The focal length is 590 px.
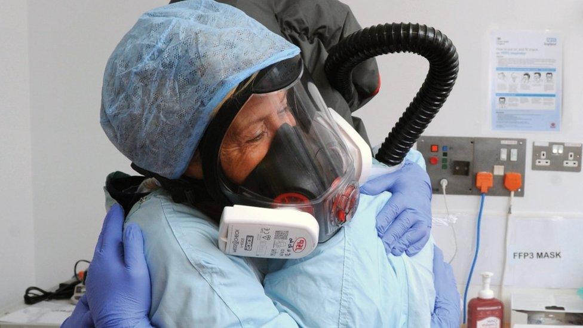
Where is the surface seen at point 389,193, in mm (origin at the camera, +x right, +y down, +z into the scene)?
(197, 59, 1194)

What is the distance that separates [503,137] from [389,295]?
1267 mm

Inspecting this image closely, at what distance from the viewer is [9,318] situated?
172cm

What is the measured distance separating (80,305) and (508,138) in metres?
1.49

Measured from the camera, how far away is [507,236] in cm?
201

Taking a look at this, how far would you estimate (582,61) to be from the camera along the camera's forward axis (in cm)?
198

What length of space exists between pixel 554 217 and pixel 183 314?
1.56 m

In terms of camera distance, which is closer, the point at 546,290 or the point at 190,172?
the point at 190,172

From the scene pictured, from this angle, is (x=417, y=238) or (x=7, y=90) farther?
(x=7, y=90)

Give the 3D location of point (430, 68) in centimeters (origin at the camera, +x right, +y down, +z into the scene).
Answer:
(26, -18, 109)

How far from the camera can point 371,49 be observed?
41.1 inches

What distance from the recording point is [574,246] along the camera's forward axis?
200 centimetres

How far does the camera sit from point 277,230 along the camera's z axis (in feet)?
2.77

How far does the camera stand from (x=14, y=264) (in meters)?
2.03

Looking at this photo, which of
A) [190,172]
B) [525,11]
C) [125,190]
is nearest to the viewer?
[190,172]

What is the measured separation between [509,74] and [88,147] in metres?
1.47

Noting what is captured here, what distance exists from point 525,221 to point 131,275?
60.4 inches

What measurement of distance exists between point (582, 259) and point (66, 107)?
1.86m

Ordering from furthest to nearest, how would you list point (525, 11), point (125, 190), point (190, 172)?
point (525, 11)
point (125, 190)
point (190, 172)

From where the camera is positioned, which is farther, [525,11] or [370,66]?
[525,11]

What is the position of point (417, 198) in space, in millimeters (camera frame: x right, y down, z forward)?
(259, 70, 1223)

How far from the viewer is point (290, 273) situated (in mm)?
908

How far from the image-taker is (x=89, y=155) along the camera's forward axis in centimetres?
210
